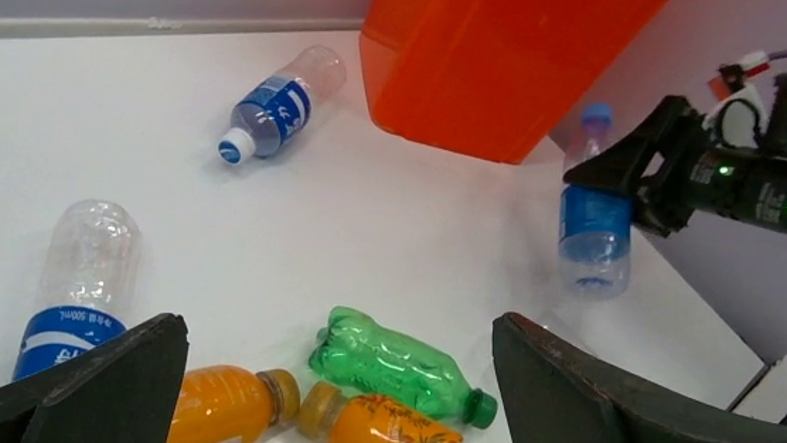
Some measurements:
Sweeping across the image from its left edge, which of the blue label at pixel (x=60, y=334) or the green bottle at pixel (x=361, y=355) would the gripper draw level with first?
A. the blue label
B. the green bottle
A
If this photo were printed on thin paper and viewed from the front, which side would the blue label at pixel (x=60, y=334) be on, left or right?
A. right
B. left
B
